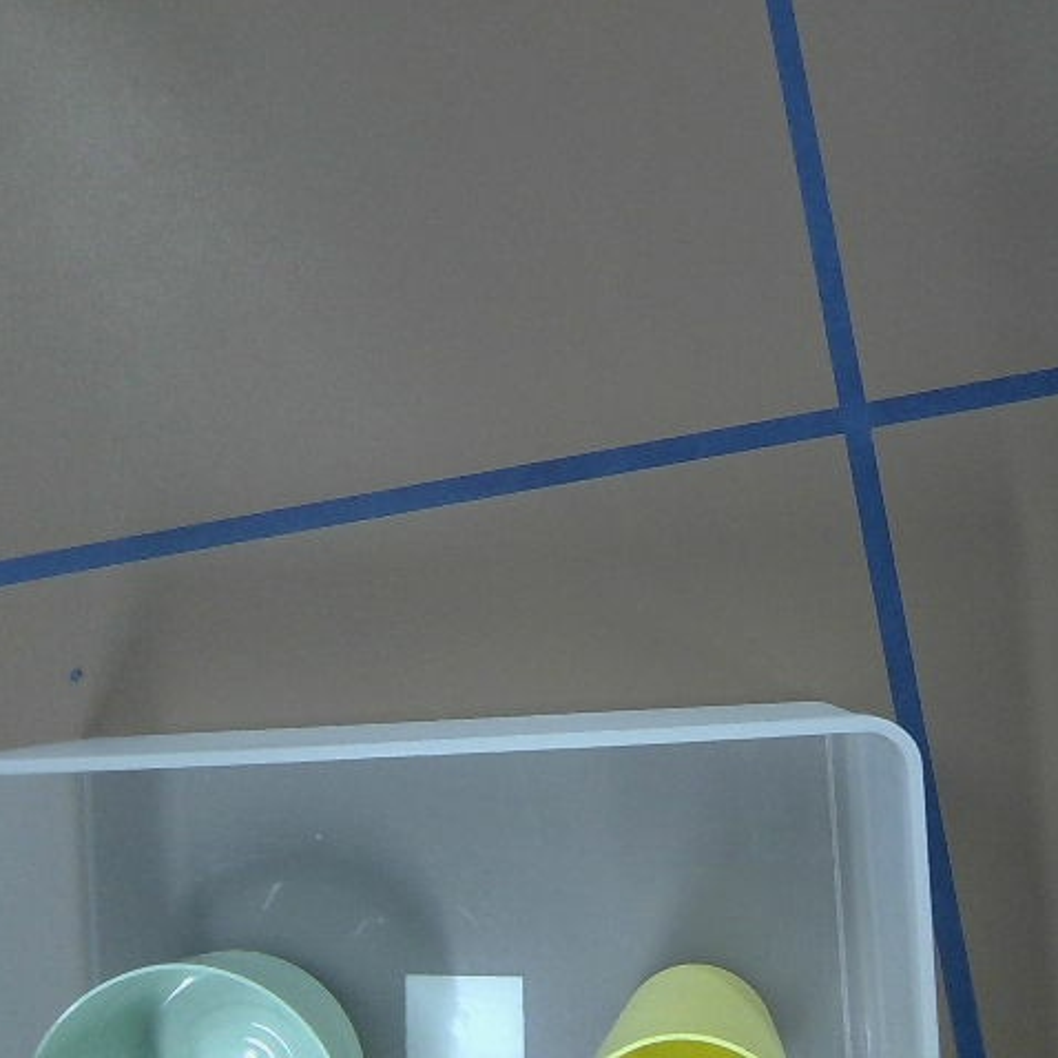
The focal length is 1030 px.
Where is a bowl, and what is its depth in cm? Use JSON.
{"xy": [191, 1014], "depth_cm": 39.3}
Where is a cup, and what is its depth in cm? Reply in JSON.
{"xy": [691, 1019], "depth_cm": 31.8}
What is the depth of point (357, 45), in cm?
40.2
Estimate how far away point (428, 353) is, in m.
0.397
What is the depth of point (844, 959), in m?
0.376
